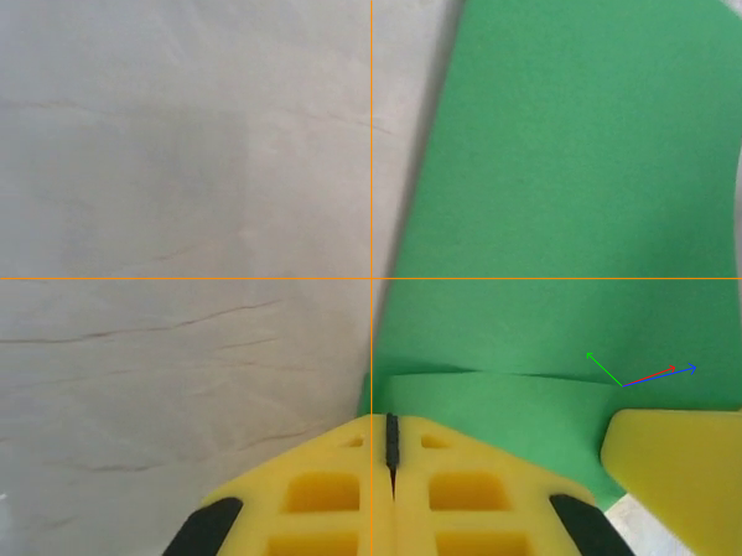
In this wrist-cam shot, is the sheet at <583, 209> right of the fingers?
yes
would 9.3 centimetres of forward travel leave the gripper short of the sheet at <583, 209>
no
